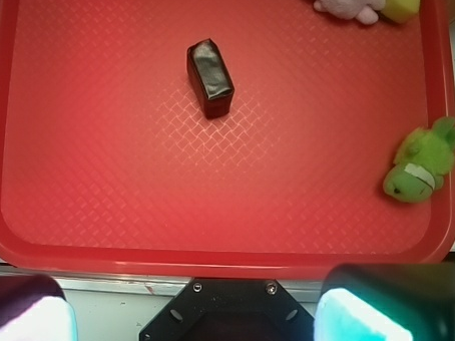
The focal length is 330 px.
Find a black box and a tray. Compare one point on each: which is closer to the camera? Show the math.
Black box: at (211, 78), depth ≈ 24.5 cm
Tray: at (10, 191), depth ≈ 27.0 cm
Depths: 24.5 < 27.0
Closer: black box
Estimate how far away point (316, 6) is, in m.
0.272
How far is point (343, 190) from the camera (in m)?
0.266
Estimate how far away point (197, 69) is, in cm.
24.5
